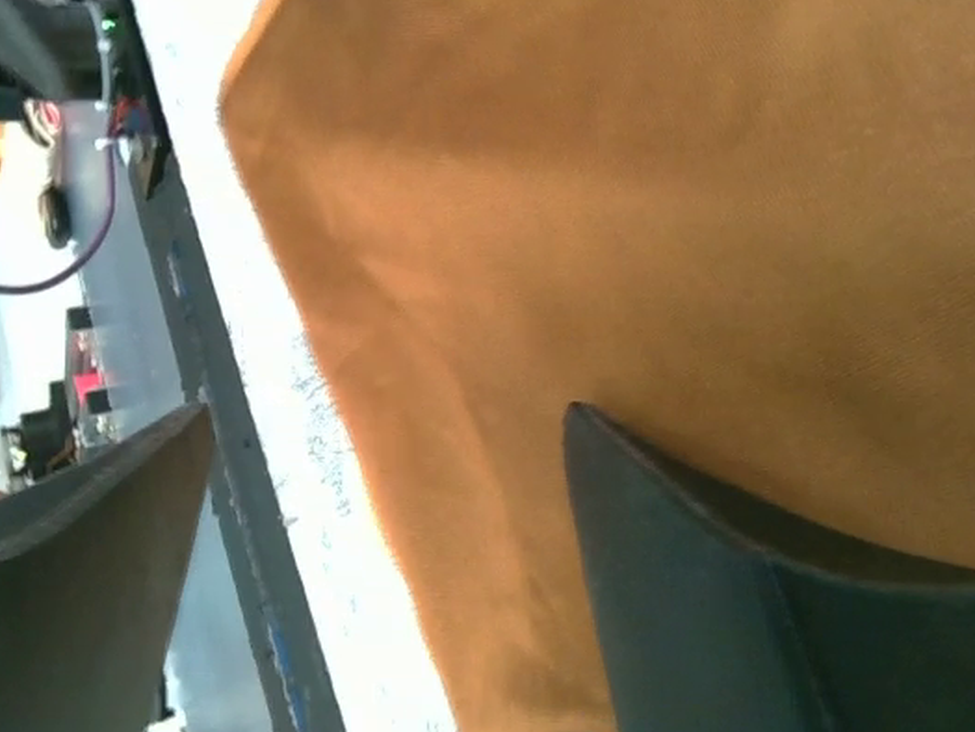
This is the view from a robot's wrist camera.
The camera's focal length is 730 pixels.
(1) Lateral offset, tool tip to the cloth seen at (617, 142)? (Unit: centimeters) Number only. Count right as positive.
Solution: 4.4
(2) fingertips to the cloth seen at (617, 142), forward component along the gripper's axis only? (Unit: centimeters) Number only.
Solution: 3.5
